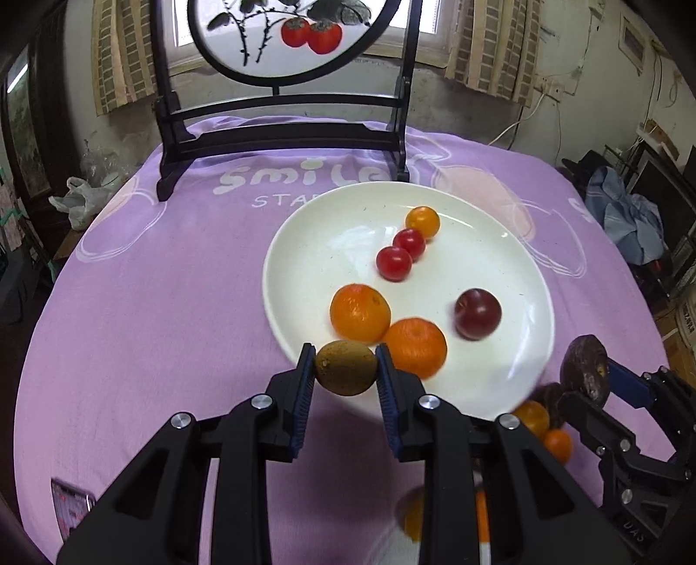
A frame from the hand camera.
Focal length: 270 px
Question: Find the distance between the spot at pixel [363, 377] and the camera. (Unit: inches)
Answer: Around 4.2 in

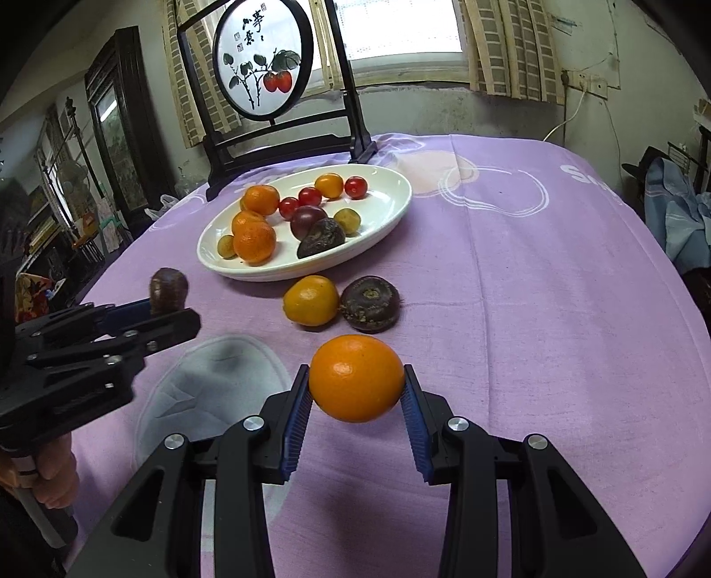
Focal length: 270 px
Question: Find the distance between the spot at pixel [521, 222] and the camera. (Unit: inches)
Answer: Around 9.5 in

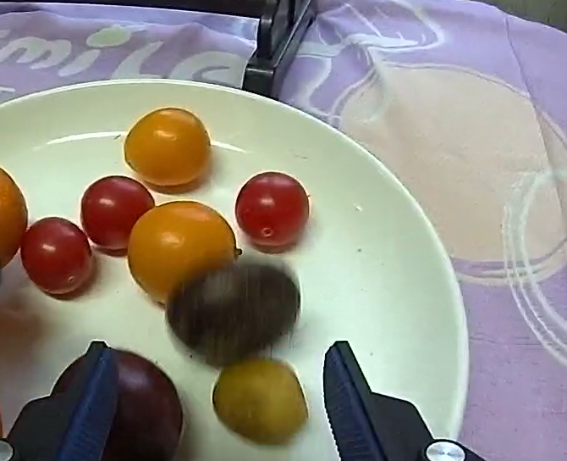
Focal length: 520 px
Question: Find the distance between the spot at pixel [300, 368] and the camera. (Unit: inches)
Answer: Around 7.1 in

